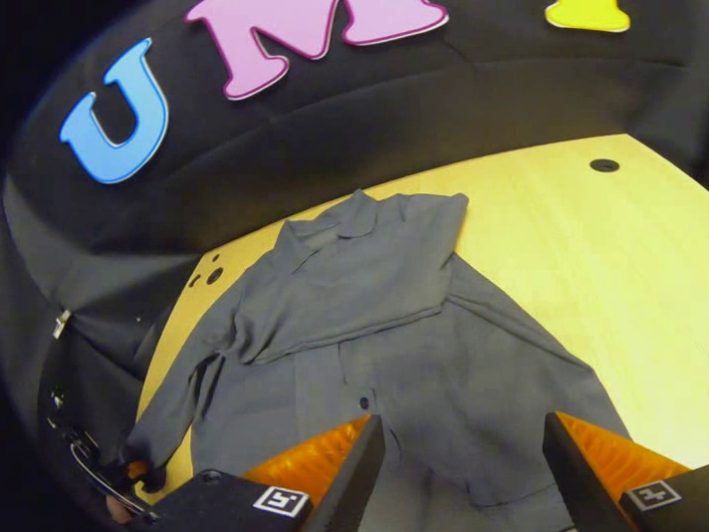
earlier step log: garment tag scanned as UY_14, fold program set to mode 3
Which is closer to the camera if you compare the spot at pixel (252, 238) and the grey collared shirt at pixel (411, 368)? -> The grey collared shirt at pixel (411, 368).
Could you tell me how far apart the table at pixel (690, 318) and the spot at pixel (580, 130) really are? A rough figure will do. -> Roughly 518 millimetres.
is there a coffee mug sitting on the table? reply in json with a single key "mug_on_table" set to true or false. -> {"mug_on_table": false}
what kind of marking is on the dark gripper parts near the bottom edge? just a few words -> black and white square tags
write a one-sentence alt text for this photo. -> a gripper's wrist camera looks down at a grey collared shirt partly folded on a light wooden table, with colourful letters on a black backdrop behind it.
How far from the grey collared shirt at pixel (411, 368) is the spot at pixel (385, 281)? A rough figure will do. -> Roughly 148 millimetres.
Can you see whether the spot at pixel (580, 130) or the table at pixel (690, 318) is farther from the camera? -> The spot at pixel (580, 130).
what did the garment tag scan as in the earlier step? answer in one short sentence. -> the garment tag scanned as UY_14.
